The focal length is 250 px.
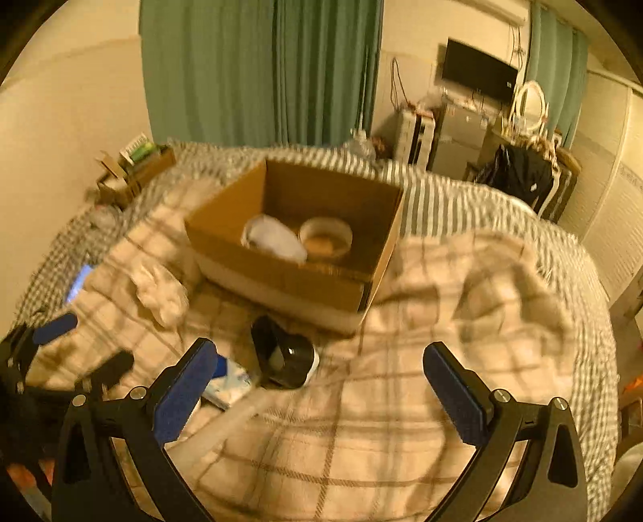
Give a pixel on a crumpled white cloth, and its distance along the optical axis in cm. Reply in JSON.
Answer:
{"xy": [161, 289], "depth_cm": 25.7}

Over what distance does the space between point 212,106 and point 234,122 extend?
0.301 meters

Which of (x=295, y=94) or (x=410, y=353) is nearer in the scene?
(x=410, y=353)

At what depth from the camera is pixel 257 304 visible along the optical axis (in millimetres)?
304

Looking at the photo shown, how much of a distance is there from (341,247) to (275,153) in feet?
0.977

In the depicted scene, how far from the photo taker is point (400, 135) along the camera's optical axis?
1625 mm

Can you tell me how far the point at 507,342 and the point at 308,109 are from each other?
94.57 inches

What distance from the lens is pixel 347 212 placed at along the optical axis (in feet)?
1.202

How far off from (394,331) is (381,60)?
7.525 feet

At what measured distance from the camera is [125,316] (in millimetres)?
250

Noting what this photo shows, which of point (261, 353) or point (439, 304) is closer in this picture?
point (261, 353)

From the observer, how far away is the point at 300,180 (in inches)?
14.16

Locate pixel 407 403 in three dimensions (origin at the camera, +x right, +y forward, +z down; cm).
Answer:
(7.3, 17.7, 11.2)

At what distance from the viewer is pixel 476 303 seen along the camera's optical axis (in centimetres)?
25.9

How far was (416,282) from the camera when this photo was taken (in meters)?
0.291

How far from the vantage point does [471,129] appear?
4.786 feet

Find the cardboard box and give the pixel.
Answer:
(297,241)

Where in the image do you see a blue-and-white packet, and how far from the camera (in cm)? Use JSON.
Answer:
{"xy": [231, 380], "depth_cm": 21.0}

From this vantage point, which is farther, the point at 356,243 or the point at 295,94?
the point at 295,94

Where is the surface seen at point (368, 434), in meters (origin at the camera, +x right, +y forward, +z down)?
(0.036, 0.156, 0.125)
